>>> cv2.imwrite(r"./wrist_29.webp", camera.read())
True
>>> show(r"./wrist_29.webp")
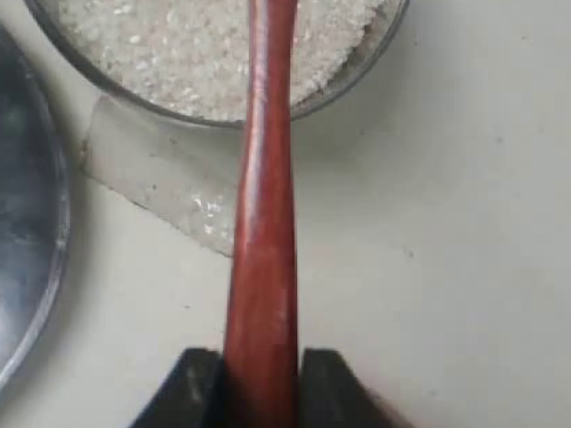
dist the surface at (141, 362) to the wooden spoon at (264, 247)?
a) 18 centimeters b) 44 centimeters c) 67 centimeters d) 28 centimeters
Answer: a
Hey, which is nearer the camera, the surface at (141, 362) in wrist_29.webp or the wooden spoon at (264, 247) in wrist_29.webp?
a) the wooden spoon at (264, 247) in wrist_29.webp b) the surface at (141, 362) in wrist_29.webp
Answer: a
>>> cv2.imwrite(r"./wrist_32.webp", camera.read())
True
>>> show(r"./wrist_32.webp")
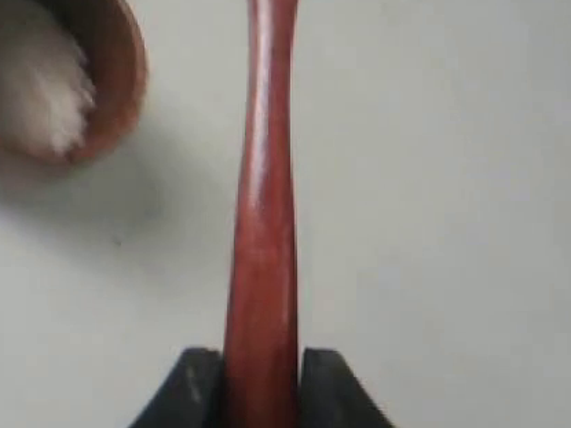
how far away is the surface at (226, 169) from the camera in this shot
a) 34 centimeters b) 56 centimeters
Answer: a
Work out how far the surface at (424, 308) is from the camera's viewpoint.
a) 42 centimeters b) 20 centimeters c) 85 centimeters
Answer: a
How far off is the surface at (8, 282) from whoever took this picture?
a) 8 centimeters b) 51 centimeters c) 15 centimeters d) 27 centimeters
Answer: d
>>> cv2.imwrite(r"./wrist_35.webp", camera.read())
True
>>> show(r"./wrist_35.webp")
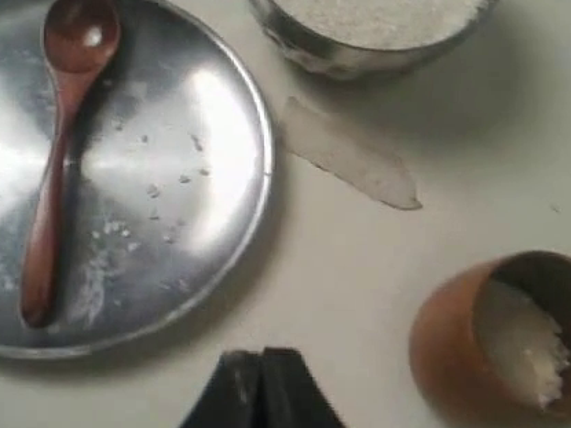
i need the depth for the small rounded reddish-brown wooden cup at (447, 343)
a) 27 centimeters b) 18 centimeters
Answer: a
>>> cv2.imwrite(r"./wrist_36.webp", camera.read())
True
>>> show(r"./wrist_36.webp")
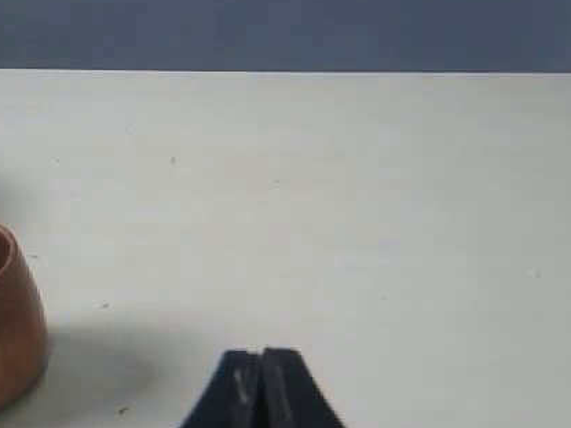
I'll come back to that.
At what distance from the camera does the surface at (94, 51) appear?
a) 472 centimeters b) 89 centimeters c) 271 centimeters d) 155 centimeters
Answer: b
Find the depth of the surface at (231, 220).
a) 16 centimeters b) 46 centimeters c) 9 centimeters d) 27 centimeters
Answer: b
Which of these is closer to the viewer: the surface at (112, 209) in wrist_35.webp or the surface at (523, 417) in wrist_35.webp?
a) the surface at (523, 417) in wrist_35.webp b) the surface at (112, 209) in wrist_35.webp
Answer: a
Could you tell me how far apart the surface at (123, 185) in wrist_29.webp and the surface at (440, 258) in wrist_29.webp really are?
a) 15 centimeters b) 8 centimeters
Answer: a
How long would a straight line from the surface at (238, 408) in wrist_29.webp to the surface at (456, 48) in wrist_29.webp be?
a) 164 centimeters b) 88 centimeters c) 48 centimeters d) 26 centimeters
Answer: d
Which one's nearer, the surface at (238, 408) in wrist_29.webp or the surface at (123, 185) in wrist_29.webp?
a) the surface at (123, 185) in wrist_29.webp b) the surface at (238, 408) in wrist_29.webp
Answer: b
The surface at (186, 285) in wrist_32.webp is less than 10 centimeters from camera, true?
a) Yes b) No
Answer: b
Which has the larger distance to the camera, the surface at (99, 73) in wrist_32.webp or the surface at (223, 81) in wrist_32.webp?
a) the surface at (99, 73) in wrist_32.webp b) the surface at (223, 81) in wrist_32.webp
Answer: b
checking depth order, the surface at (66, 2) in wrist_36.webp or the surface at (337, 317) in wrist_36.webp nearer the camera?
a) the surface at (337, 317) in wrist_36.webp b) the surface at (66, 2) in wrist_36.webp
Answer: a
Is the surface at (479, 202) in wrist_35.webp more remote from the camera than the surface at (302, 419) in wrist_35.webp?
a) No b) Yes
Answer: b
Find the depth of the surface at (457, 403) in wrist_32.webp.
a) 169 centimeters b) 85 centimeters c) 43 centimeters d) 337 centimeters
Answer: c
